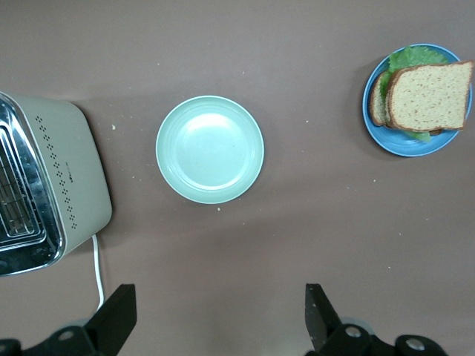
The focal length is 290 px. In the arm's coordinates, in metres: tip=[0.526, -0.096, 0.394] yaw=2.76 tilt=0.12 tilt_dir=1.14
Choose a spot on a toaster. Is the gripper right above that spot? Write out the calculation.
Toaster: pixel (55, 199)
Going straight down, the gripper lands at: (235, 170)
Offset right in the picture ≈ -0.244 m
Offset up in the picture ≈ -0.006 m
Picture right, in the arm's axes = (cos(yaw), sin(yaw)) = (cos(2.76), sin(2.76)) = (-0.928, 0.372)
Picture up, in the arm's axes = (-sin(yaw), cos(yaw)) = (-0.372, -0.928)
Move = offset right · picture right + offset up · picture up = -0.244 · (-0.928, 0.372) + (-0.006) · (-0.372, -0.928) = (0.229, -0.085) m
New position = tip + move = (0.526, -0.096) + (0.229, -0.085) = (0.755, -0.181) m
Distance to move = √(0.229² + (-0.085)²) = 0.244 m
Lined up (within 0.02 m)? 0.244 ≥ 0.02, so no
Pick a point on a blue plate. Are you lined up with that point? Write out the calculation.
Blue plate: pixel (210, 142)
Going straight down, the gripper lands at: (235, 170)
Offset right in the picture ≈ -0.046 m
Offset up in the picture ≈ 0.054 m
Picture right, in the arm's axes = (cos(yaw), sin(yaw)) = (cos(2.76), sin(2.76)) = (-0.928, 0.372)
Picture up, in the arm's axes = (-sin(yaw), cos(yaw)) = (-0.372, -0.928)
Move = offset right · picture right + offset up · picture up = -0.046 · (-0.928, 0.372) + 0.054 · (-0.372, -0.928) = (0.023, -0.067) m
New position = tip + move = (0.526, -0.096) + (0.023, -0.067) = (0.549, -0.163) m
Distance to move = √(0.023² + (-0.067)²) = 0.071 m
Lined up (within 0.02 m)? 0.071 ≥ 0.02, so no
